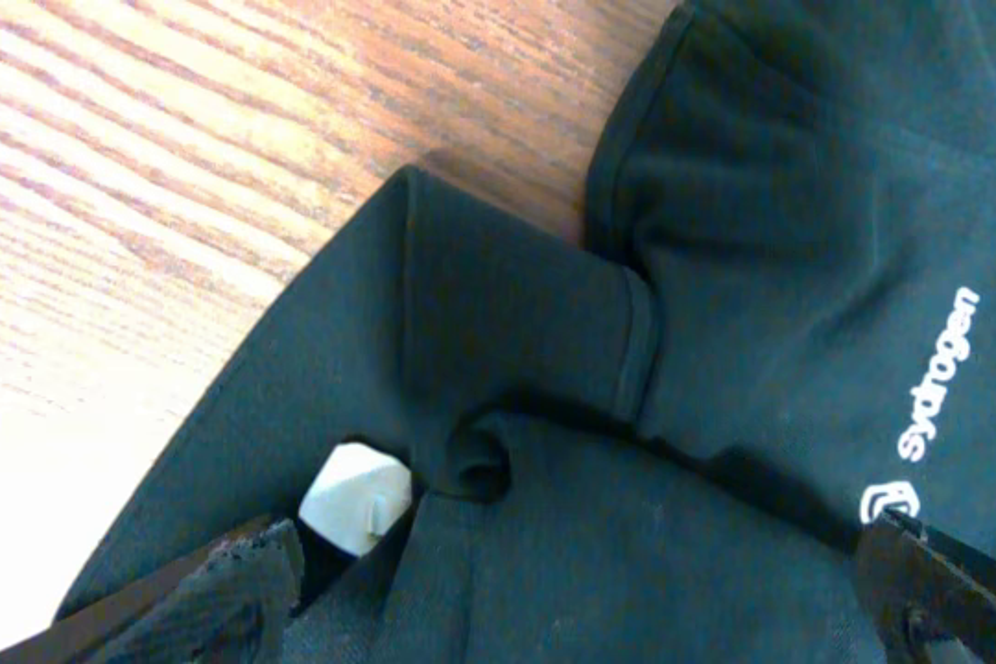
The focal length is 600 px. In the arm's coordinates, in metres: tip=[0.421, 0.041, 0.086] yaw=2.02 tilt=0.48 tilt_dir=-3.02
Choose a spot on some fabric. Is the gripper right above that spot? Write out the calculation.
Fabric: at (845, 338)
Going straight down, the gripper lands at: (533, 450)
Offset right in the image: about 0.107 m
Offset up in the image: about 0.033 m
Image right, in the arm's axes = (cos(yaw), sin(yaw)) = (cos(2.02), sin(2.02)) = (-0.434, 0.901)
Image up, in the arm's axes = (-sin(yaw), cos(yaw)) = (-0.901, -0.434)
Move = offset right * image right + offset up * image up = 0.107 * (-0.434, 0.901) + 0.033 * (-0.901, -0.434) = (-0.076, 0.082) m
Goal = tip + move = (0.421, 0.041) + (-0.076, 0.082) = (0.345, 0.123) m
Length of the move = sqrt((-0.076)^2 + 0.082^2) = 0.112 m
Lined up (within 0.02 m)? 0.112 >= 0.02, so no
